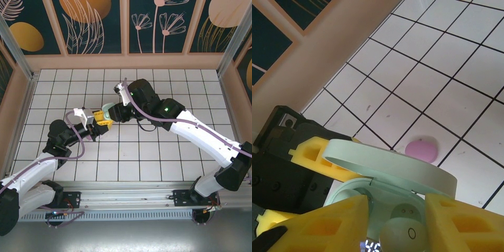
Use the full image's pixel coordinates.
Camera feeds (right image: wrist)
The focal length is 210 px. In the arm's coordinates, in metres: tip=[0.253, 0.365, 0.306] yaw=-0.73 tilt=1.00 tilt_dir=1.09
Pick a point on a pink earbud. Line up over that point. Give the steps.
Pink earbud: at (421, 148)
Where the gripper would land: (396, 204)
Gap right in the image ≈ -0.056 m (measured in the arm's xy plane; from this camera angle, the point appears right of the landing spot)
Gap up in the image ≈ 0.144 m
Image right, in the arm's axes = (cos(yaw), sin(yaw)) = (cos(-0.73), sin(-0.73)) = (0.745, -0.667)
Image up, in the arm's axes = (-sin(yaw), cos(yaw)) = (0.667, 0.745)
Move = gap right × image right + gap up × image up = -0.056 × (0.745, -0.667) + 0.144 × (0.667, 0.745) = (0.054, 0.145) m
Goal = tip + move = (0.253, 0.365) + (0.054, 0.145) = (0.307, 0.510) m
Distance to move = √(0.054² + 0.145²) = 0.155 m
Lined up before the move (within 0.02 m)? 0.155 ≥ 0.02, so no
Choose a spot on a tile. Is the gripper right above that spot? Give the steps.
Tile: at (487, 69)
Where the gripper would land: (396, 204)
Gap right in the image ≈ 0.098 m
Gap up in the image ≈ 0.293 m
Image right, in the arm's axes = (cos(yaw), sin(yaw)) = (cos(-0.73), sin(-0.73)) = (0.745, -0.667)
Image up, in the arm's axes = (-sin(yaw), cos(yaw)) = (0.667, 0.745)
Move = gap right × image right + gap up × image up = 0.098 × (0.745, -0.667) + 0.293 × (0.667, 0.745) = (0.268, 0.153) m
Goal = tip + move = (0.253, 0.365) + (0.268, 0.153) = (0.521, 0.518) m
Distance to move = √(0.268² + 0.153²) = 0.309 m
Lined up (within 0.02 m)? 0.309 ≥ 0.02, so no
